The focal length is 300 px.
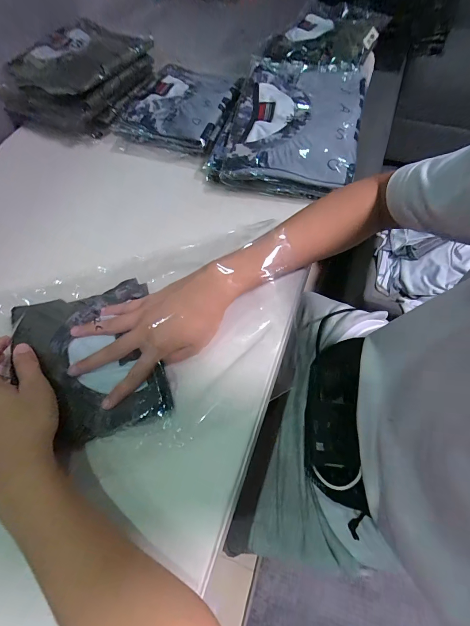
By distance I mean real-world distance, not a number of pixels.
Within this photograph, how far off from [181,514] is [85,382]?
168 millimetres

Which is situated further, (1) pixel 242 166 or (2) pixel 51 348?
(1) pixel 242 166

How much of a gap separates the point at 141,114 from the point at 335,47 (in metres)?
0.37

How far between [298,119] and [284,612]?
3.903 feet

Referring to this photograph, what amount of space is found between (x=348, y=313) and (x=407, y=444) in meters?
0.29

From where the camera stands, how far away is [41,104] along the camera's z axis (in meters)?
0.49

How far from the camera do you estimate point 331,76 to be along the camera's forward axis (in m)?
0.50

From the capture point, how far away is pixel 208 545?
0.29 metres

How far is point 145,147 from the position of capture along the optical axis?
0.54 meters

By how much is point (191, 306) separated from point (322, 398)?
0.830ft

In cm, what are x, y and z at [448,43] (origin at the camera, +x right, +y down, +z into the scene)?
(87.8, -111.0, 119.3)

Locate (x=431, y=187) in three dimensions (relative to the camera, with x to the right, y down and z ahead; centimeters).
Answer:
(19.9, -12.7, 30.0)

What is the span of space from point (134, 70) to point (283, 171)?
14.36 inches

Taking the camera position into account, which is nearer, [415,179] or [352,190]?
[415,179]

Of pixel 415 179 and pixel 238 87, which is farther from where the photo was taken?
pixel 238 87

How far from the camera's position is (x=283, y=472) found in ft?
1.60

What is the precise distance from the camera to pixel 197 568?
28.4cm

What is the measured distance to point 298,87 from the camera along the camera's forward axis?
0.50 metres

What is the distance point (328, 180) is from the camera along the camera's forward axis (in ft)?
1.44

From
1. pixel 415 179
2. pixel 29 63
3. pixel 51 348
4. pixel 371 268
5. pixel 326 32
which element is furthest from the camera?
pixel 371 268

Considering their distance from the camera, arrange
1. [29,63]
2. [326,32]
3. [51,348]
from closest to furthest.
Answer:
[51,348], [29,63], [326,32]

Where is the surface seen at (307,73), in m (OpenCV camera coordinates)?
(0.129, -0.425, 0.518)

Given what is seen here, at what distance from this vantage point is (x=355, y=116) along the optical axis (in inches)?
18.19
